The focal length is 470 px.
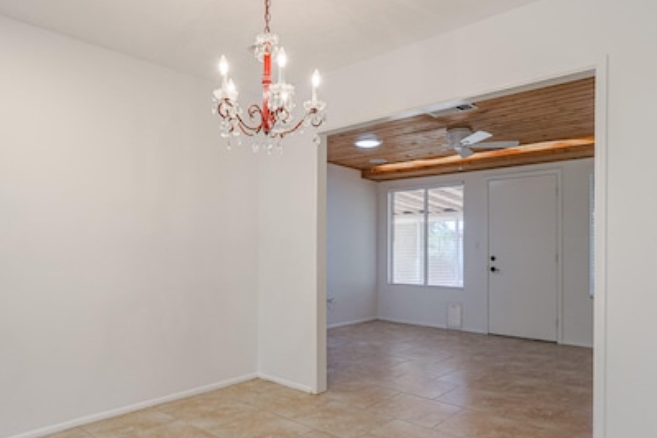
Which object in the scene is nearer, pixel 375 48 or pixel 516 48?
pixel 516 48

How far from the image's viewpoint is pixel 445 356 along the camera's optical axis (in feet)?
18.0

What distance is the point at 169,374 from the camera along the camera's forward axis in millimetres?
3682

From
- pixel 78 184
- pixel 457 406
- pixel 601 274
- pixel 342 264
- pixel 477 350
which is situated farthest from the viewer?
pixel 342 264

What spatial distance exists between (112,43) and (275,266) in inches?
88.2

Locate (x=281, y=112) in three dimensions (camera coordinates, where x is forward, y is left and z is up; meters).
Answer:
(2.27, 0.23, 0.51)

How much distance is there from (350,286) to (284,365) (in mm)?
3576

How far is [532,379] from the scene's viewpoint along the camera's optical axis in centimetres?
463

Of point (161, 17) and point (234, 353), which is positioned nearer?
point (161, 17)

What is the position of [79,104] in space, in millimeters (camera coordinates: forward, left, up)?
(3229, 1770, 813)

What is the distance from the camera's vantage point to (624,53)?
2578 mm

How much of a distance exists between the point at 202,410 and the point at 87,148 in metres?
2.13

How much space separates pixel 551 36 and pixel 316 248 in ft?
7.32

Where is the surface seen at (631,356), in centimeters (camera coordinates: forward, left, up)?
(250, -155, -72)

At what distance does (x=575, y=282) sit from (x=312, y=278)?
409 centimetres

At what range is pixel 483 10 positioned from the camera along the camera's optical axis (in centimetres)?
296

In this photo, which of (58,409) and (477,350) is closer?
(58,409)

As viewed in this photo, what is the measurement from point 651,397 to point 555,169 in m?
4.62

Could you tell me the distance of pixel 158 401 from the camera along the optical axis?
359 cm

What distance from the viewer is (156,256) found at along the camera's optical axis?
3617 mm

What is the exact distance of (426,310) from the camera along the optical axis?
7.64 m

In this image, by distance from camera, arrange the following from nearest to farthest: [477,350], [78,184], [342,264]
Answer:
[78,184] < [477,350] < [342,264]

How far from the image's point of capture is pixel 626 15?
2.58 metres
